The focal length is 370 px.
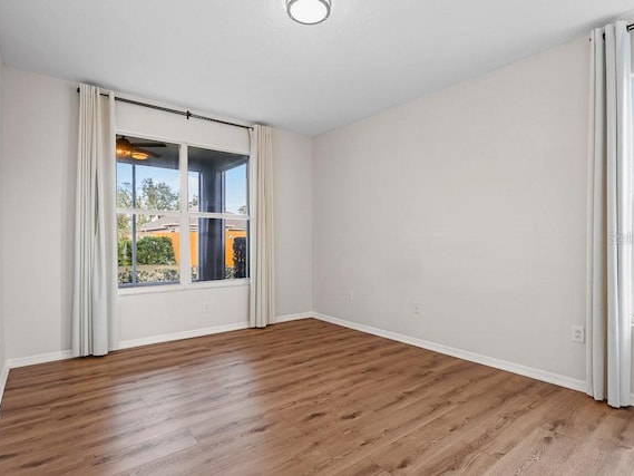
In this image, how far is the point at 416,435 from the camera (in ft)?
7.28

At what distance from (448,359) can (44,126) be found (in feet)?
15.1

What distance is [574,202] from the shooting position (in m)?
2.92

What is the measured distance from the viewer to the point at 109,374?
128 inches

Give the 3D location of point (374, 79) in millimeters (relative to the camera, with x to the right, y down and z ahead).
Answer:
(587, -1603, 3706)

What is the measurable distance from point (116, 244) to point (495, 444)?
151 inches

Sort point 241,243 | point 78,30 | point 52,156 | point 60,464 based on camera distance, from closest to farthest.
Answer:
point 60,464 → point 78,30 → point 52,156 → point 241,243

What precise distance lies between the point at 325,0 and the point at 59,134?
2972 mm

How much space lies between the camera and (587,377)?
9.00 ft

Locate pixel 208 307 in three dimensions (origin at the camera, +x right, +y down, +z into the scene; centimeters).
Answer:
(-139, 89, 471)

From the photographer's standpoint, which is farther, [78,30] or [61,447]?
[78,30]

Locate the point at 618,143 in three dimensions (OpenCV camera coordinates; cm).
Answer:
(213, -67, 258)

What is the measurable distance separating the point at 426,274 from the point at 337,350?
129cm

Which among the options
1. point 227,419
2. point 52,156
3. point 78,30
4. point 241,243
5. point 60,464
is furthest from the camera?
point 241,243

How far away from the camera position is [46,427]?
2309 mm

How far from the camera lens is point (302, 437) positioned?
219 cm

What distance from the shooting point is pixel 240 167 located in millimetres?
5134

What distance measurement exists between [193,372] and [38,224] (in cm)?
210

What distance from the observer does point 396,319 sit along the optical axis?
4393 millimetres

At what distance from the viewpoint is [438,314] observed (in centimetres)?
392

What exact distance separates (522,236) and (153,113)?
4.14 meters

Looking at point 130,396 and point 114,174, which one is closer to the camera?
point 130,396
